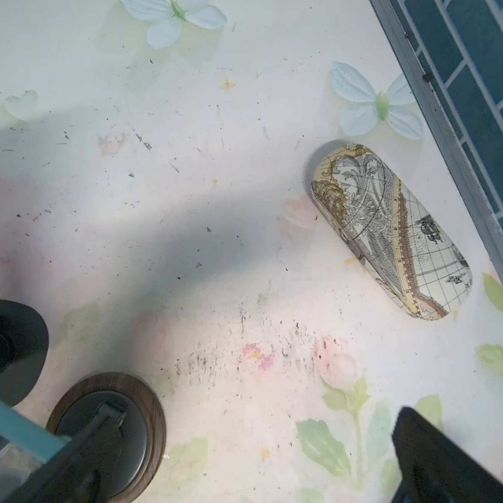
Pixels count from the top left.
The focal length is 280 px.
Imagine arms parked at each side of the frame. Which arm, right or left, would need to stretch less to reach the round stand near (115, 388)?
Left
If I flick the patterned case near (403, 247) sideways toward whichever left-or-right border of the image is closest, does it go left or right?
Right
